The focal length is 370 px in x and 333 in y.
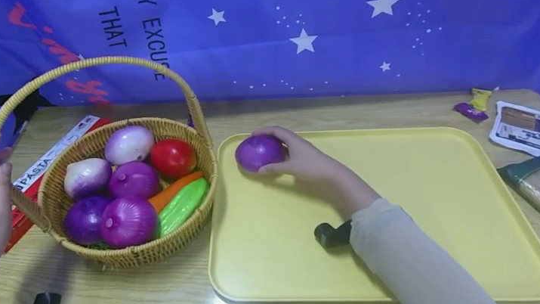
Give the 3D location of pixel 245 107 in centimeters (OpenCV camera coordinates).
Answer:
(-5.1, -10.2, 75.0)

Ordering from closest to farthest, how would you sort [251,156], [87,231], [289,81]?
[87,231], [251,156], [289,81]

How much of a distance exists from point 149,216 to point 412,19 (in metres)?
0.527

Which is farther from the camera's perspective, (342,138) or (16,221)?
(342,138)

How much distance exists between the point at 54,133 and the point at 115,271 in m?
0.362

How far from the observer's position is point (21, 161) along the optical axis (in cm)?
65.0

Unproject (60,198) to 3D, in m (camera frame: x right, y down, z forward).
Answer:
(-0.312, 0.077, 0.538)

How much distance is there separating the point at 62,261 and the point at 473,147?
2.179ft

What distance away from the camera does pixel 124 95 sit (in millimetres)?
659

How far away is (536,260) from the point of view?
19.86 inches

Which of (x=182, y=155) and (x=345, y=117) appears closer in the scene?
(x=182, y=155)

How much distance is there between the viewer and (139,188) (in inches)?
21.21

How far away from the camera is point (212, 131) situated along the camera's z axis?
2.257 ft

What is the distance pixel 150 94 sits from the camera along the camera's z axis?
0.643m

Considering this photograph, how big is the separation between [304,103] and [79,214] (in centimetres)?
47.8

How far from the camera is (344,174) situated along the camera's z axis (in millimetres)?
508

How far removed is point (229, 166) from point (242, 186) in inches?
1.82

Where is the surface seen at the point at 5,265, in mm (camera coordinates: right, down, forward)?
(-376, 180, 515)

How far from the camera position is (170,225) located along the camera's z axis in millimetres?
490

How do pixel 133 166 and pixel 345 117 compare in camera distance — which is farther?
pixel 345 117

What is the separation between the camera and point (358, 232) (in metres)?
0.467

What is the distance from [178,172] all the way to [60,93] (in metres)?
0.316

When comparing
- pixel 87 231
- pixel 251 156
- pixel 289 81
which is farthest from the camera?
pixel 289 81
